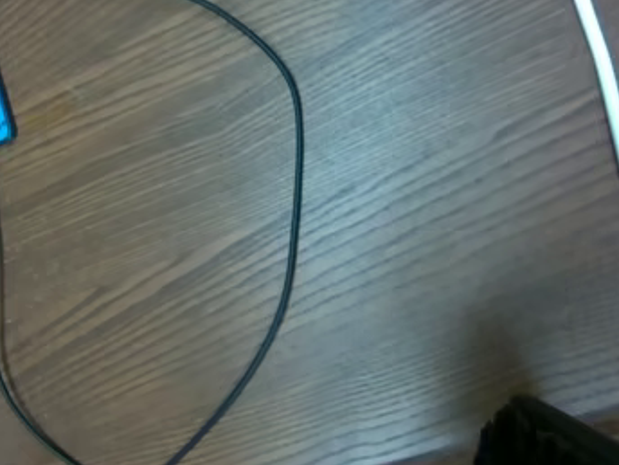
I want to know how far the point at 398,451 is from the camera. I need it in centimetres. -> The camera is separated from the point at 398,451 by 41.2 cm.
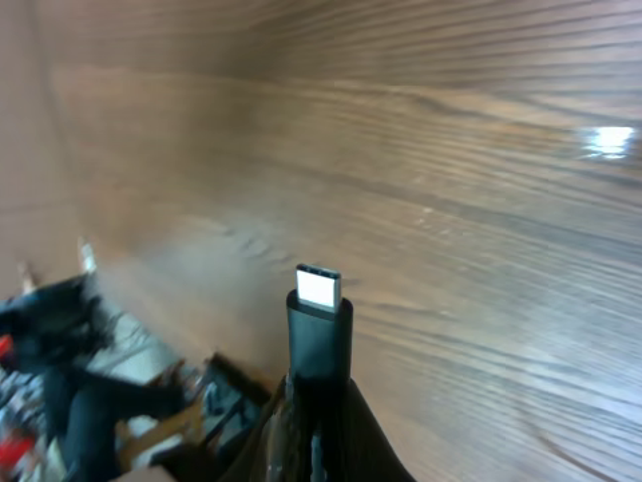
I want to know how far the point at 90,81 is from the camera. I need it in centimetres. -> The camera is separated from the point at 90,81 by 62.7 cm.
